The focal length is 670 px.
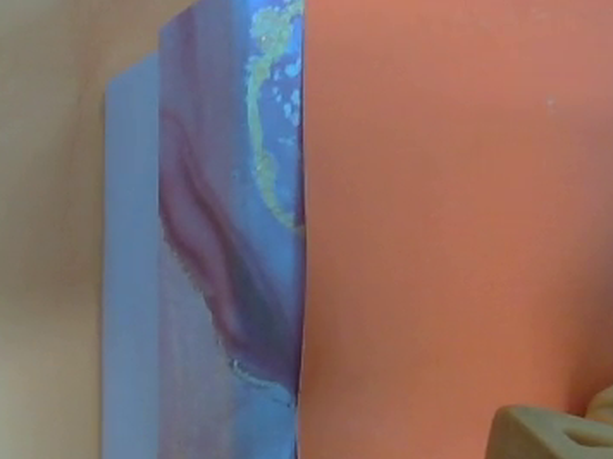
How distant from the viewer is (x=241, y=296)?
0.104 metres

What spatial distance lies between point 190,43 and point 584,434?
0.270ft

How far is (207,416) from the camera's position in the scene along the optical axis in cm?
10.9

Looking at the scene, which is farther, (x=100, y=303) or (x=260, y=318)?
(x=100, y=303)

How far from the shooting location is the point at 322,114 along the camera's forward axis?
0.363ft

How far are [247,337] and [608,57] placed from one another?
0.299 ft

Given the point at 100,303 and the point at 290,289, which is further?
the point at 100,303

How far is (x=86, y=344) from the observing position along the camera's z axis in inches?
6.12

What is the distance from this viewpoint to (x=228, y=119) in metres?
0.103

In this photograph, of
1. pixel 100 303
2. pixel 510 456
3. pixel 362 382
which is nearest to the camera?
pixel 510 456

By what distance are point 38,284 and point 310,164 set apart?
77 mm

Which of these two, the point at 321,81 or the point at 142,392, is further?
the point at 142,392

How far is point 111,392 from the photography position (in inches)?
5.94

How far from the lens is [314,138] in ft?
0.360

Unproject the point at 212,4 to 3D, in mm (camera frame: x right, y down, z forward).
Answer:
(-15, -37, 107)

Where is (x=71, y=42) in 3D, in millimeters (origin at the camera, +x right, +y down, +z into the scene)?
(-57, -45, 154)

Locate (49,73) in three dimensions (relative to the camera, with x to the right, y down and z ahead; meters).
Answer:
(-0.061, -0.037, 0.151)

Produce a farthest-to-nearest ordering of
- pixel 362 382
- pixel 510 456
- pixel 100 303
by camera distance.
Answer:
pixel 100 303, pixel 362 382, pixel 510 456

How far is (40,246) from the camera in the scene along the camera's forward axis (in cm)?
14.9

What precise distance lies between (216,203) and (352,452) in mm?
46

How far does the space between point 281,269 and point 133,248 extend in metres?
0.047

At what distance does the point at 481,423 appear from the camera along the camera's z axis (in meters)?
0.131
